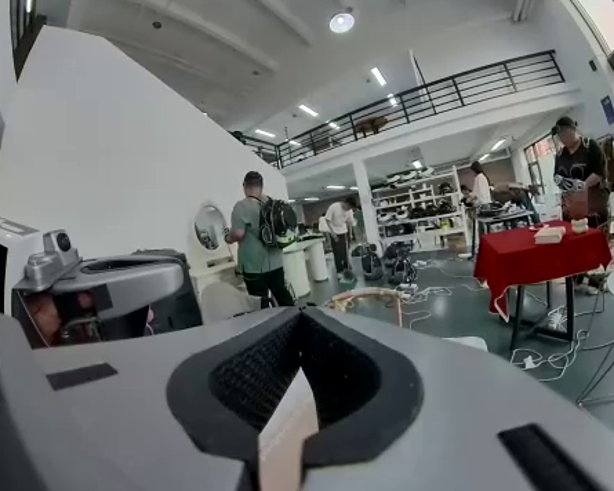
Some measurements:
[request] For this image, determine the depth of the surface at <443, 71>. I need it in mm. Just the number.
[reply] 3238
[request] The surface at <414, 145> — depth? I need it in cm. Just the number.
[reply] 380.4
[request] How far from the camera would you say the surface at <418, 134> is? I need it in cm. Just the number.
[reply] 361.0
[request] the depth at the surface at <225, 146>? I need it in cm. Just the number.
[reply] 276.1
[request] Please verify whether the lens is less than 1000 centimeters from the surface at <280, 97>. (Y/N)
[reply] Y
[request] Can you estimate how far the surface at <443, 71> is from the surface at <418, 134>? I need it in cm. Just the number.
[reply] 185.4
